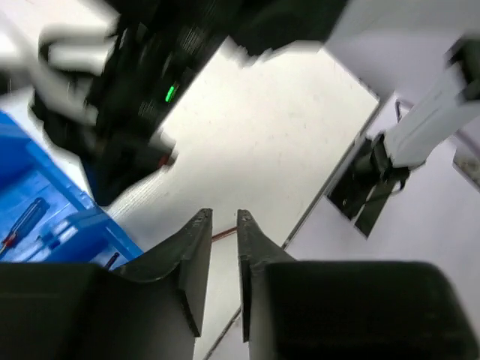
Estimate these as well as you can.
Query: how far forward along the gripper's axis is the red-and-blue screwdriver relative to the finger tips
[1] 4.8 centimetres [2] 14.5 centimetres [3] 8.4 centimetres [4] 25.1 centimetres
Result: 2
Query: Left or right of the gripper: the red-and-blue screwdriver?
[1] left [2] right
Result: 1
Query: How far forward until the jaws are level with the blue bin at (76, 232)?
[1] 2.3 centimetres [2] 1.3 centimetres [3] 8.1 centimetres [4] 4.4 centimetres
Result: 3
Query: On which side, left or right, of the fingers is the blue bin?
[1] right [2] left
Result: 2
